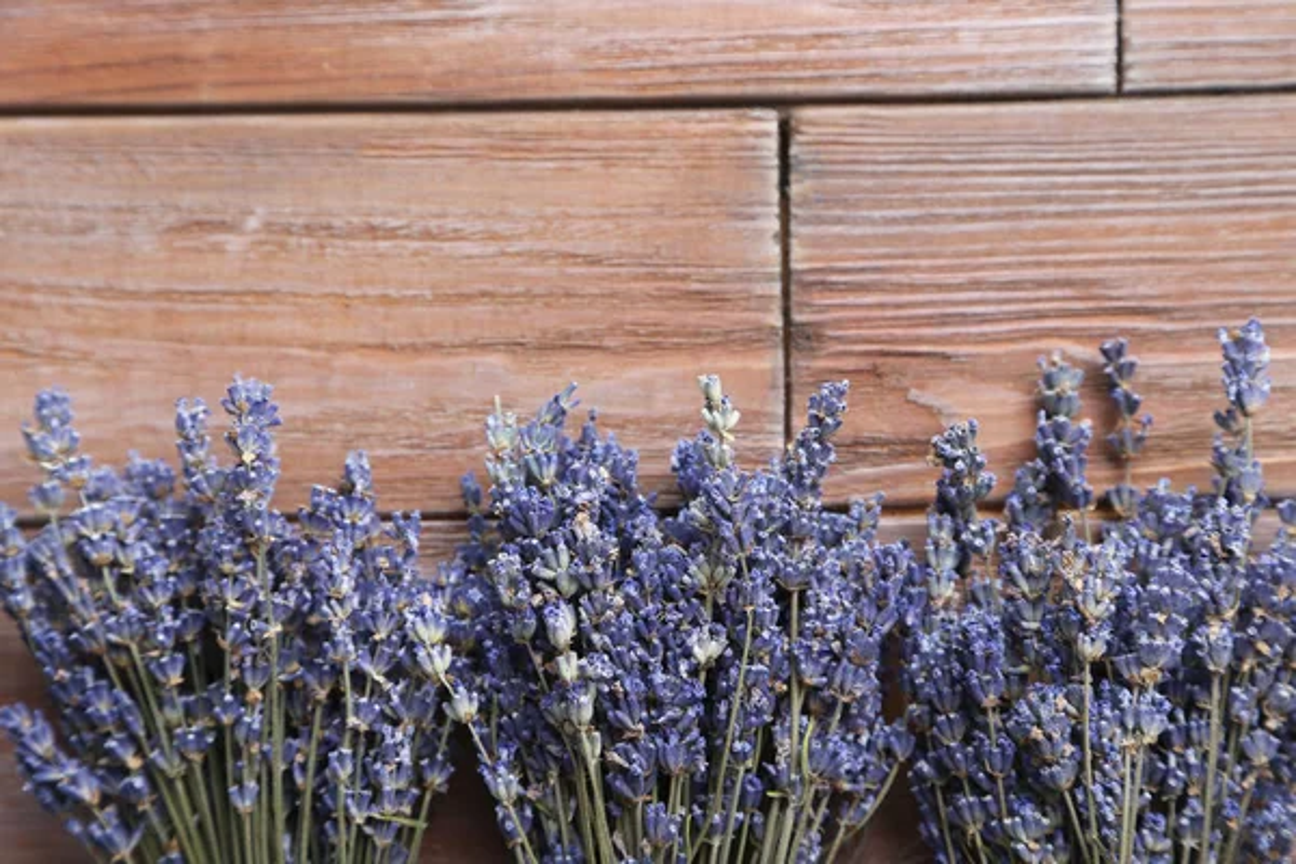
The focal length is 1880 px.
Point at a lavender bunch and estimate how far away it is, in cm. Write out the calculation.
Pixel: (677, 649)
Endpoints: (487, 424), (854, 830)
Apparent span = √((854 - 487)² + (830 - 424)²) = 547 px
Real span ≈ 12.5 cm
Distance = focal length × real span / apparent span = 1880 × 12.5 / 547 = 43.0 cm
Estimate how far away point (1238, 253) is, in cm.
47.7
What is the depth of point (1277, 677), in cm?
43.3
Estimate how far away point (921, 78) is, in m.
0.476
